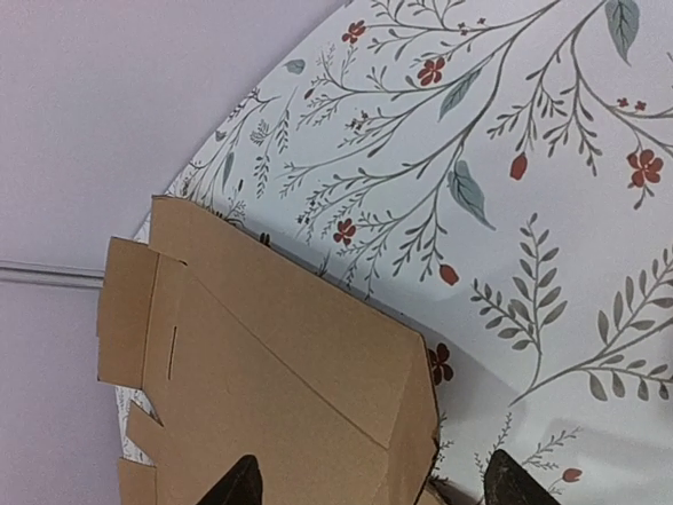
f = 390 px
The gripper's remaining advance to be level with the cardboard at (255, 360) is 13.1 cm.
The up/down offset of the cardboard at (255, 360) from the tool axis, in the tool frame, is 6.3 cm down.
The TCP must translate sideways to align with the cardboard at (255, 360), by 7.2 cm left.
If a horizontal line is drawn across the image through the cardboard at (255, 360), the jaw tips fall below it.
